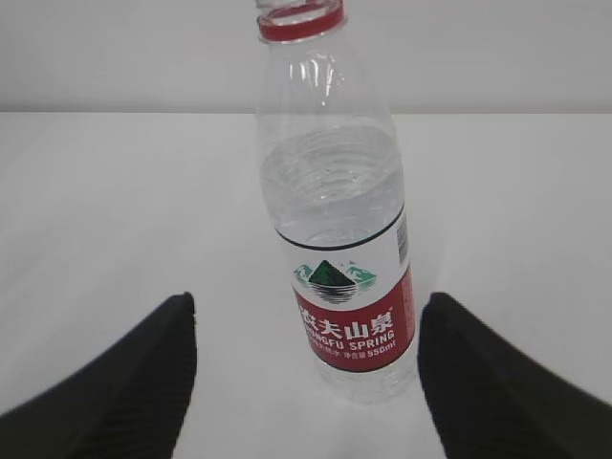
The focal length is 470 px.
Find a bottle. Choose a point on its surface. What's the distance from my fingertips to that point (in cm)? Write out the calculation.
Where the fingertips would meet: pixel (303, 310), depth ~ 12.1 cm
Bottle: pixel (330, 158), depth ~ 19.4 cm
Forward = object depth - fingertip depth = 19.4 - 12.1 = 7.3 cm
Right of the fingertips ~ 1.0 cm
Down from the fingertips ~ -4.8 cm
Distance = sqrt(forward**2 + right**2 + down**2) = sqrt(7.3**2 + 1.0**2 + (-4.8)**2) = 8.8 cm
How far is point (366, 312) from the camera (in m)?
0.226
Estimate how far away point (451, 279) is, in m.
0.336
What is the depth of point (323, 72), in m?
0.176
